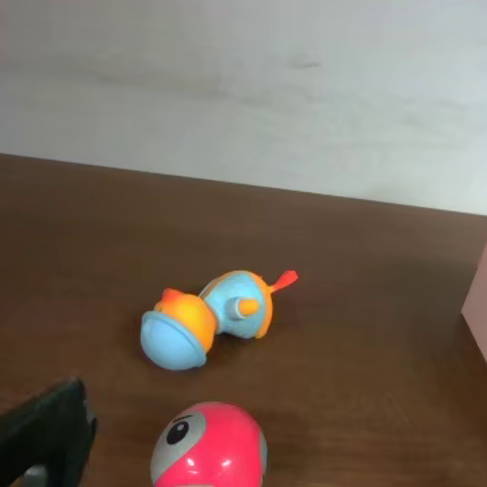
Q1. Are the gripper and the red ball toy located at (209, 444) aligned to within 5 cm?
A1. no

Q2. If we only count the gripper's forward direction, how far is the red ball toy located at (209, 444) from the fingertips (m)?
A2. 0.08 m

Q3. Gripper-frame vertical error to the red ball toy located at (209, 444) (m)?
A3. down 0.11 m

